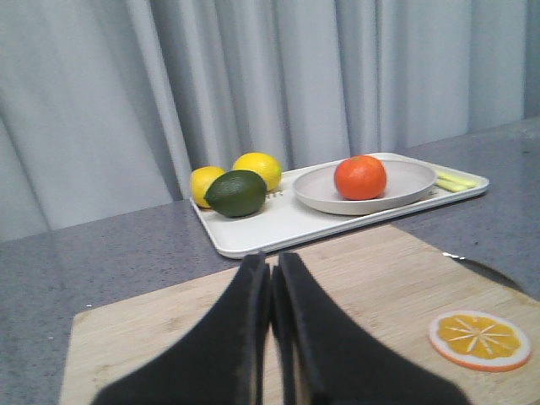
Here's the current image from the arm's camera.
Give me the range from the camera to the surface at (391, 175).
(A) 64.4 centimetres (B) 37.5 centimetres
(A) 64.4 centimetres

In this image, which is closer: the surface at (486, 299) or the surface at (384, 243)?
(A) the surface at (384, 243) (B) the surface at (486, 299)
(B) the surface at (486, 299)

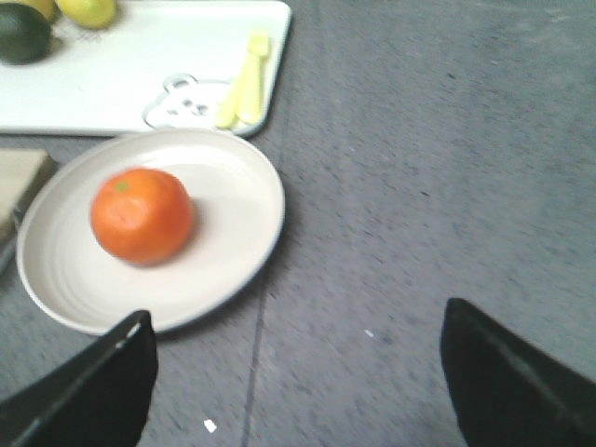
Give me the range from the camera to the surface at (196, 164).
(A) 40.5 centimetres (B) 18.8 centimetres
(A) 40.5 centimetres

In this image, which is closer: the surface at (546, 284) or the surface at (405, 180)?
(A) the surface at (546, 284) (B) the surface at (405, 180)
(A) the surface at (546, 284)

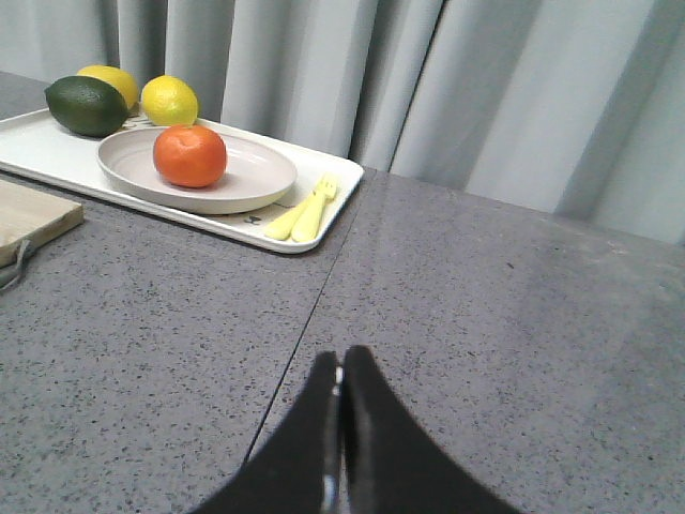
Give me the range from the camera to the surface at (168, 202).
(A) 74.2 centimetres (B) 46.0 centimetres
(B) 46.0 centimetres

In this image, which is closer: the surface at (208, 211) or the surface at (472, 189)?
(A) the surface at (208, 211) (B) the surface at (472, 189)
(A) the surface at (208, 211)

